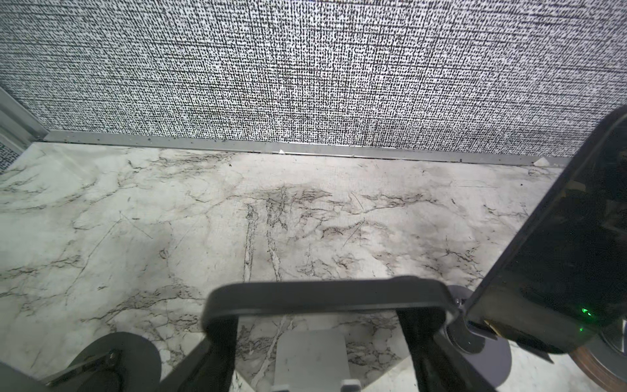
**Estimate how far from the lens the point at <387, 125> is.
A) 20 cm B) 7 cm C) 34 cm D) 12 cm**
C) 34 cm

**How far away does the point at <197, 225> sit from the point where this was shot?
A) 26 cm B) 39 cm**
A) 26 cm

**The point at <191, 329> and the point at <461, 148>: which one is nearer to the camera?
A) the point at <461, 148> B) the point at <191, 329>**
B) the point at <191, 329>

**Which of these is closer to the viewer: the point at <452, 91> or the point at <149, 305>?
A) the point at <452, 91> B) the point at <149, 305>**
B) the point at <149, 305>

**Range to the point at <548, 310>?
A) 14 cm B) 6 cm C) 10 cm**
A) 14 cm

